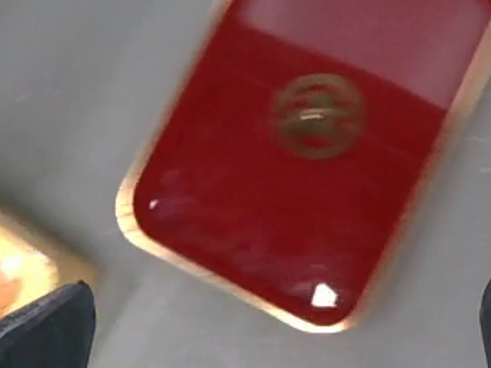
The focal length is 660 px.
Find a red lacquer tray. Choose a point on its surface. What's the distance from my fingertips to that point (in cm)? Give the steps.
Where the fingertips would meet: pixel (286, 297), depth ≈ 14.9 cm
Red lacquer tray: pixel (357, 35), depth ≈ 41.8 cm
Ahead = object depth - fingertip depth = 41.8 - 14.9 = 26.9 cm
Right of the fingertips ≈ 3.9 cm
Down from the fingertips ≈ -13.0 cm
Straight-line distance = sqrt(ahead^2 + right^2 + down^2) = sqrt(26.9^2 + 3.9^2 + (-13.0)^2) = 30.1 cm
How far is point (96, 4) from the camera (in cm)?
45.7
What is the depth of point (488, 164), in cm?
39.6
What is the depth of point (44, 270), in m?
0.38
